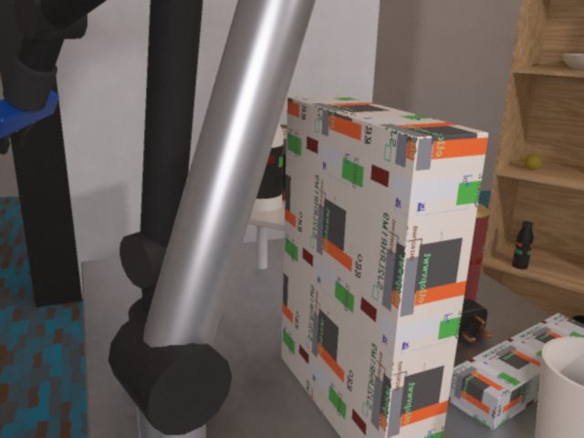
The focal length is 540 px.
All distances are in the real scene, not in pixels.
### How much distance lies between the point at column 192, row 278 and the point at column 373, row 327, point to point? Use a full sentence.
The actual distance between the point at column 192, row 278 and the point at column 373, row 327 is close to 15.6 cm.

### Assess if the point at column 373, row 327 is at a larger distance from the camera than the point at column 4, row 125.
no

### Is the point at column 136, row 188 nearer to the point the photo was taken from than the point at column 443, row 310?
no

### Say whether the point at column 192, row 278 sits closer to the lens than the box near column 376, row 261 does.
yes

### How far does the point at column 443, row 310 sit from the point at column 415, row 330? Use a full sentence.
The segment joining the point at column 415, row 330 and the point at column 443, row 310 has a length of 2.5 cm.

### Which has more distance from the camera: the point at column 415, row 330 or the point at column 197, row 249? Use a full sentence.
Seen from the camera, of the point at column 197, row 249 and the point at column 415, row 330 the further one is the point at column 415, row 330.

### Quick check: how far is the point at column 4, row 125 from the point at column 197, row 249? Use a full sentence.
The vector from the point at column 4, row 125 to the point at column 197, row 249 has a length of 53.4 cm.

